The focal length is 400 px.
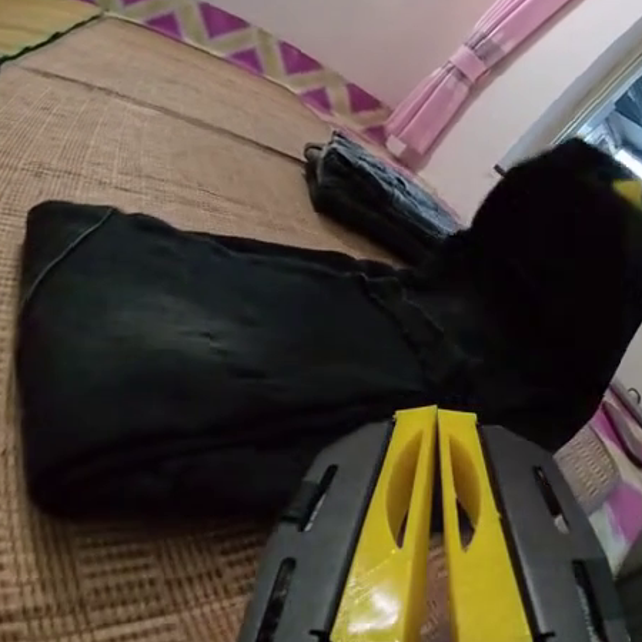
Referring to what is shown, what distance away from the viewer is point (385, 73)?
2.000 meters

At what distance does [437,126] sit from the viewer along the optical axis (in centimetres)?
195.4

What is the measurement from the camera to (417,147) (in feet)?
6.663

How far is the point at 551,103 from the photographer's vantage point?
1.534 meters

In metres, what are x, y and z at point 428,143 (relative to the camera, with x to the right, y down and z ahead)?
(0.506, -0.952, 2.012)

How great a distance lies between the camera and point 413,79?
203.7 centimetres

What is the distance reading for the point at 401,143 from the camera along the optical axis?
2085 millimetres

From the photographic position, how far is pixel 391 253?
68.1 cm

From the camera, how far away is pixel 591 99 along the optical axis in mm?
1496

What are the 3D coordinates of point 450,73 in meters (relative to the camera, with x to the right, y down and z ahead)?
(0.541, -1.265, 1.792)

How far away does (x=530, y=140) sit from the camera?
5.390 feet
